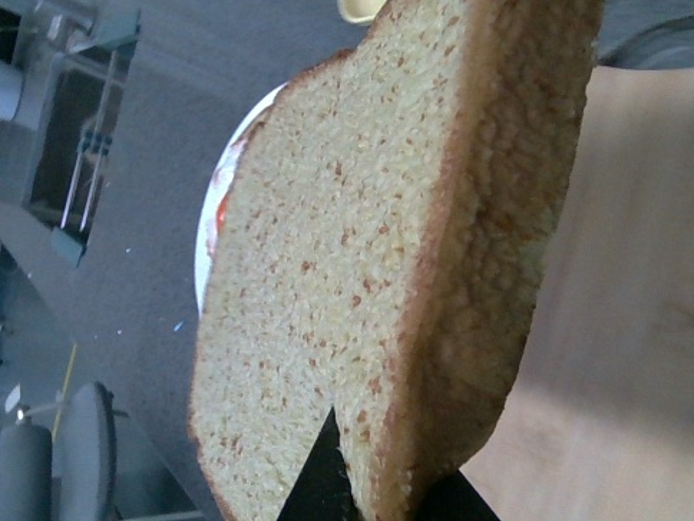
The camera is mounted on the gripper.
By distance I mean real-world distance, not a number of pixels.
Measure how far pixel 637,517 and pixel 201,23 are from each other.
0.601 metres
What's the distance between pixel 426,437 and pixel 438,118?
0.042 metres
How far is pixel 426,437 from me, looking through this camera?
0.072 metres
